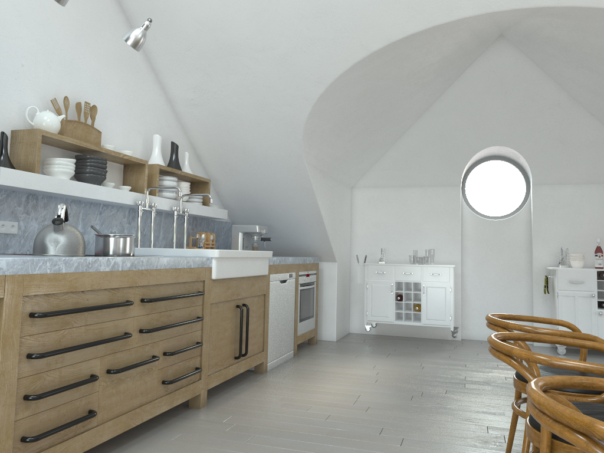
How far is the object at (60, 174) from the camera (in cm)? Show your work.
Edges: (43, 170), (73, 175)
Physical size ≈ 19.1 cm
Size in pixels = √((73 − 43)² + (175 − 170)²) = 30 px
Focal length ≈ 520 px
Depth = focal length × physical size / size in pixels = 520 × 19.1 / 30 = 331.1 cm
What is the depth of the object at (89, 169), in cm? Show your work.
Edges: (75, 169), (107, 170)
Physical size ≈ 21.9 cm
Size in pixels = √((107 − 75)² + (170 − 169)²) = 32 px
Depth = focal length × physical size / size in pixels = 520 × 21.9 / 32 = 355.9 cm
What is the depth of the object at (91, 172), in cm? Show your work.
Edges: (75, 169), (106, 174)
Physical size ≈ 21.5 cm
Size in pixels = √((106 − 75)² + (174 − 169)²) = 31 px
Depth = focal length × physical size / size in pixels = 520 × 21.5 / 31 = 360.6 cm
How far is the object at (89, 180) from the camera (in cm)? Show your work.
Edges: (73, 176), (104, 180)
Physical size ≈ 21.4 cm
Size in pixels = √((104 − 73)² + (180 − 176)²) = 31 px
Depth = focal length × physical size / size in pixels = 520 × 21.4 / 31 = 359.0 cm
